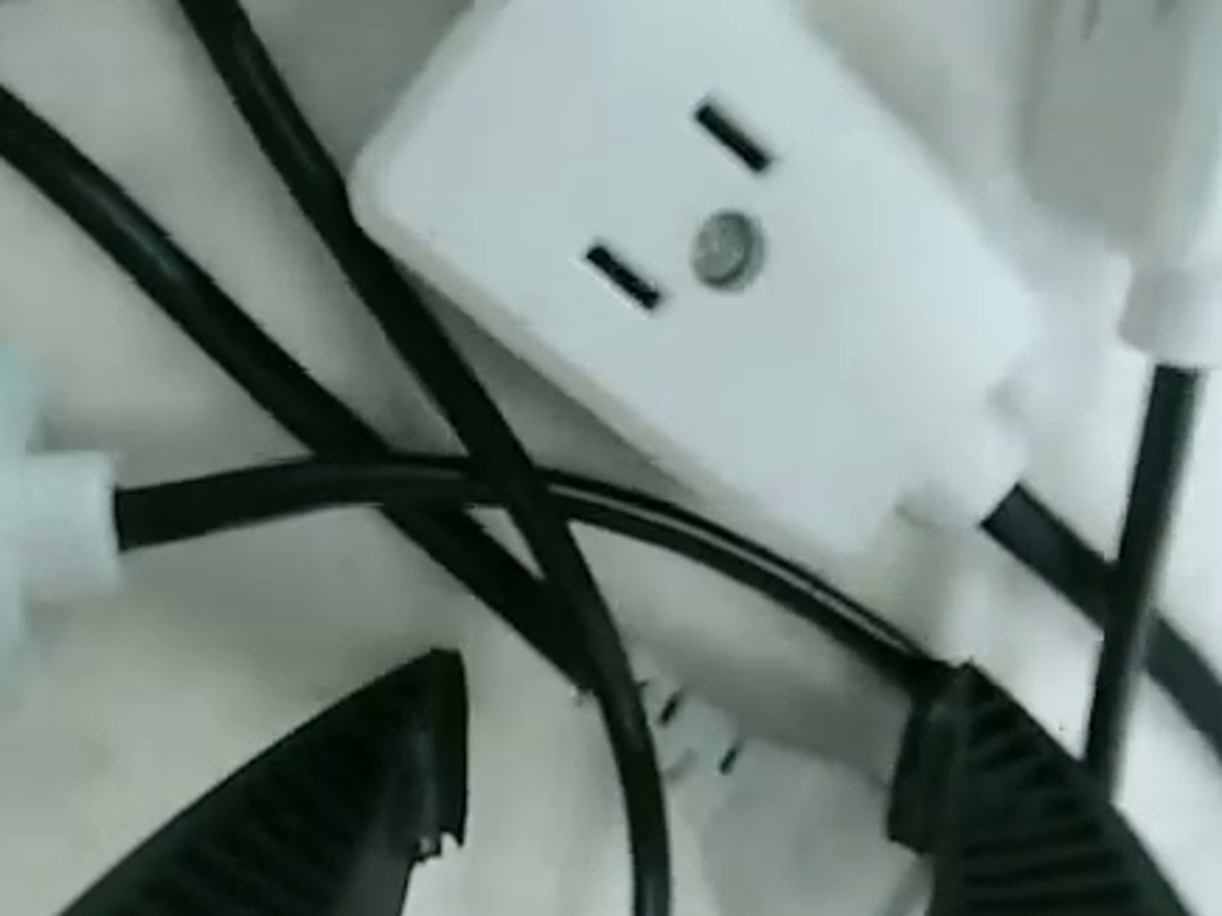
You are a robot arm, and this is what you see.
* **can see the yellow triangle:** False
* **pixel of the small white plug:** column 796, row 866
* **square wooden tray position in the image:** Not found
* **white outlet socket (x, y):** column 703, row 240
